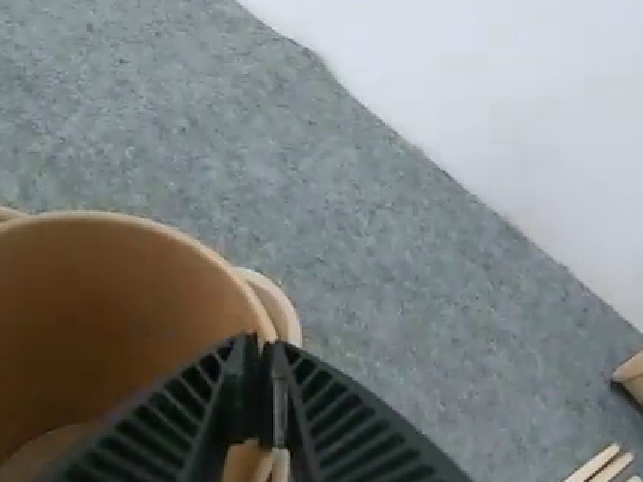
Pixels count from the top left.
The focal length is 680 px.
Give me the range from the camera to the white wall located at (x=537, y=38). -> 42.2 cm
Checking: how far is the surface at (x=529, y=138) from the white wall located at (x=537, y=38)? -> 6.6 cm
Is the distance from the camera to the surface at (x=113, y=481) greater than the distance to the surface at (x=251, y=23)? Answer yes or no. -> No
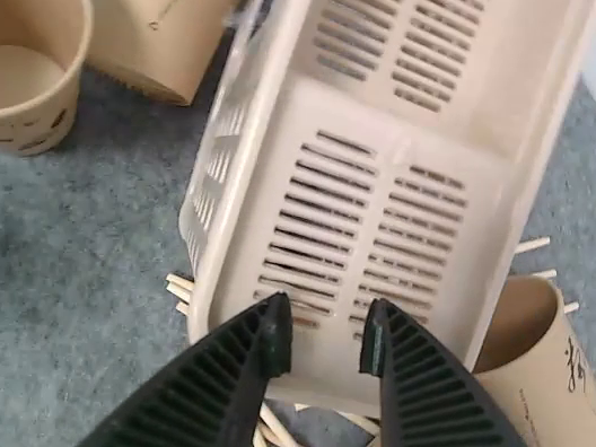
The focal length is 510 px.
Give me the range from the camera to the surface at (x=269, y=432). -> 26.0 cm
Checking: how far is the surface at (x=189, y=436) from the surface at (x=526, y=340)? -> 23.7 cm
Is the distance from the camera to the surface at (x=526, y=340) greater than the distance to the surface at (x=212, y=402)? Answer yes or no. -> Yes
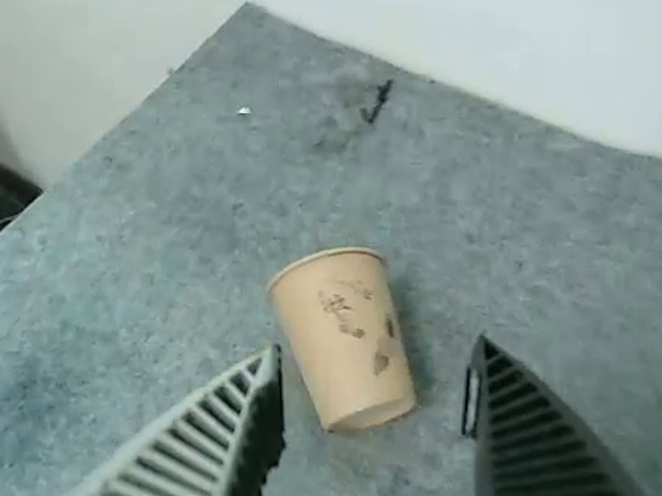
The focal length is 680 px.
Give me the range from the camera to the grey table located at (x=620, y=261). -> 39.2 cm
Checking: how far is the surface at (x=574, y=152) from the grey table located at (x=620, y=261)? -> 7.8 cm
